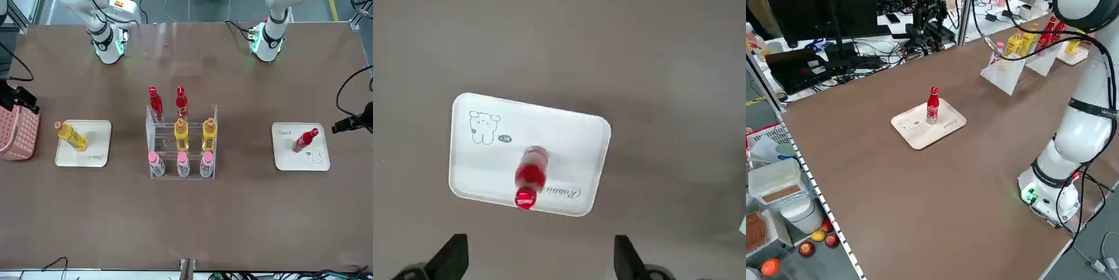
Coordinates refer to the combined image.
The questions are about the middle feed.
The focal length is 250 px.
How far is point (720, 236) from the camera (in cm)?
57.2
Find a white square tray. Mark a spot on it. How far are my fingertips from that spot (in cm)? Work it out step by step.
Where the fingertips would meet: at (542, 238), depth ≈ 15.6 cm
White square tray: at (471, 167), depth ≈ 51.9 cm
Ahead = object depth − fingertip depth = 51.9 − 15.6 = 36.3 cm
Right of the fingertips ≈ -16.7 cm
Down from the fingertips ≈ -2.9 cm
Distance = √(ahead² + right² + down²) = √(36.3² + (-16.7)² + (-2.9)²) = 40.1 cm
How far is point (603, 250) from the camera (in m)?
0.583
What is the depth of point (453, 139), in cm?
49.9
